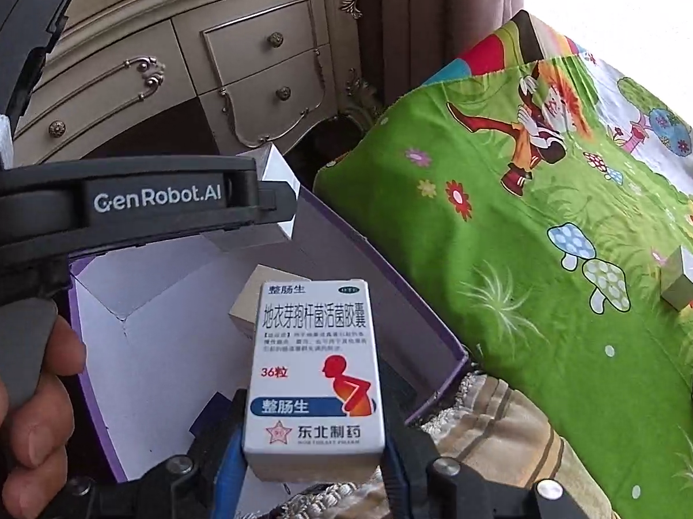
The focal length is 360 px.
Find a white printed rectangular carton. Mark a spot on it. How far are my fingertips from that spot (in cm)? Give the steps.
Where the fingertips would meet: at (318, 403), depth ≈ 12.9 cm
White printed rectangular carton: at (314, 414), depth ≈ 9.5 cm
Ahead = object depth - fingertip depth = 9.5 - 12.9 = -3.4 cm
Right of the fingertips ≈ -0.1 cm
Down from the fingertips ≈ -0.6 cm
Distance = √(ahead² + right² + down²) = √((-3.4)² + (-0.1)² + (-0.6)²) = 3.5 cm
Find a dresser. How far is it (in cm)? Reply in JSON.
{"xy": [256, 40], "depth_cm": 44.5}
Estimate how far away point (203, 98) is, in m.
0.483
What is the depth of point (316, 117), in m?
0.649
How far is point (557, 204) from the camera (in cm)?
27.1
